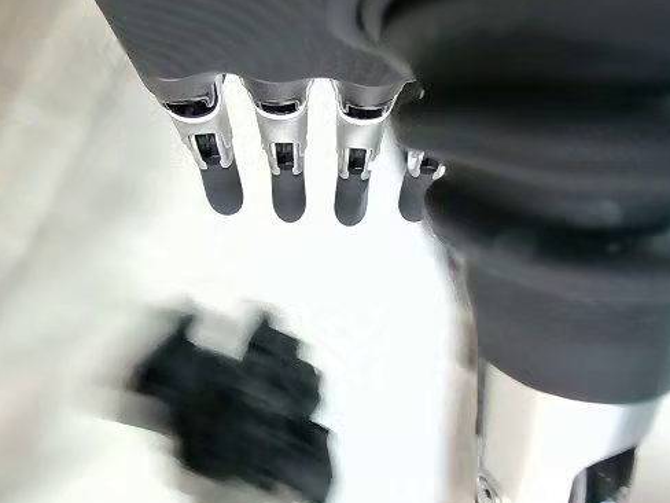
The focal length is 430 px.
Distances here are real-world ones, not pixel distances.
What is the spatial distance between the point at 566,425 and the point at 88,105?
54.0cm

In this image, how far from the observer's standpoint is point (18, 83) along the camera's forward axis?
42.6 centimetres

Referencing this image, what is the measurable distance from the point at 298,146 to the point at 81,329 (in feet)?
1.02

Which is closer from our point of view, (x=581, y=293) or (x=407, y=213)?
(x=581, y=293)

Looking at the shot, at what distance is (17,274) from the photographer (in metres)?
0.39

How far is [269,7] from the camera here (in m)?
0.07

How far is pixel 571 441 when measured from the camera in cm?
6.4

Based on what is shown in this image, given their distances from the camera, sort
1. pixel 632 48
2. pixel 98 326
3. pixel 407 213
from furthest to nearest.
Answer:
pixel 98 326 > pixel 407 213 > pixel 632 48

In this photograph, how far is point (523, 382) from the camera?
63 mm

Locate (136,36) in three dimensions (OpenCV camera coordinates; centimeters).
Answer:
(-3.6, -3.9, 8.2)

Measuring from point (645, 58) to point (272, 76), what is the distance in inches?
2.43

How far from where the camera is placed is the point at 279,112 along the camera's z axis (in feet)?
0.48

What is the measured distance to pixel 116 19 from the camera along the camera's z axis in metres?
0.08

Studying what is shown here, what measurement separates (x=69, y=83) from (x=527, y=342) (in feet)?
1.76

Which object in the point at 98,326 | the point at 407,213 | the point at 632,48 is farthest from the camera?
the point at 98,326

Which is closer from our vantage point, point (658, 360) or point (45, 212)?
point (658, 360)

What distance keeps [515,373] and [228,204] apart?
0.471ft

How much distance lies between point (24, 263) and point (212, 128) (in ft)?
1.22

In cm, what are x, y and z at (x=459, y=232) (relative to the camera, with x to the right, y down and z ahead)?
(1.8, -0.3, 6.5)

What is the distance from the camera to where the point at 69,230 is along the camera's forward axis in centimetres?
41.5

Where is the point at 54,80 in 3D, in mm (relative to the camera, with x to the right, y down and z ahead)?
(-290, -175, 449)

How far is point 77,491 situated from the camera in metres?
0.31

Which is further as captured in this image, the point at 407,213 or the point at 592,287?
the point at 407,213
